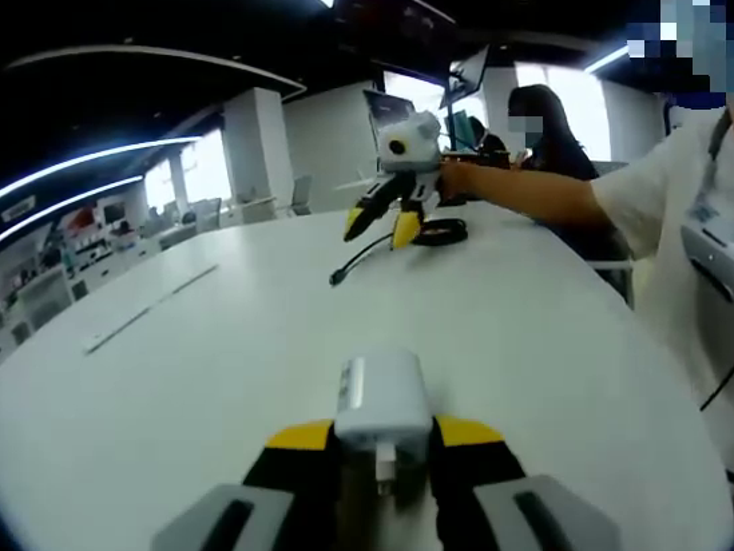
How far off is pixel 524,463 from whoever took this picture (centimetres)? ~8.6 centimetres
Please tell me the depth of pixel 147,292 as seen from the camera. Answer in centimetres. ~41.0 centimetres
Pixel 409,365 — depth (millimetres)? ~115 millimetres
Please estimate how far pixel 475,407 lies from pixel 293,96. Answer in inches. ~230.6 inches
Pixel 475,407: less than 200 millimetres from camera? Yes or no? Yes
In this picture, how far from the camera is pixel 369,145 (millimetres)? ~4544 millimetres
